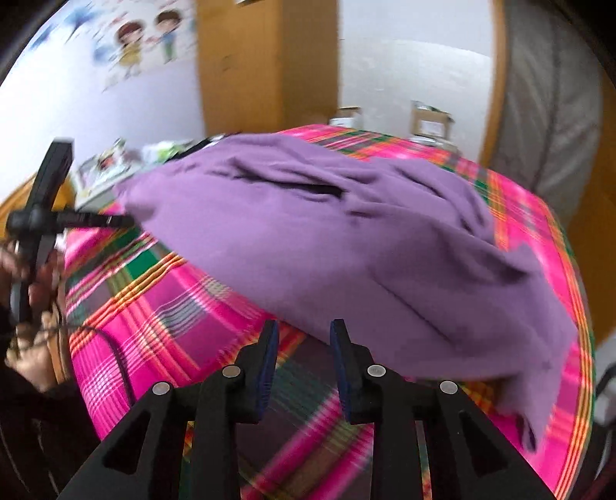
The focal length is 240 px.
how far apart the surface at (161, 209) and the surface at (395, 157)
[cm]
~43.0 cm
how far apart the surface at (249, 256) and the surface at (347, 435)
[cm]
~15.7 cm
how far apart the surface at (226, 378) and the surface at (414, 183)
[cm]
~30.3 cm
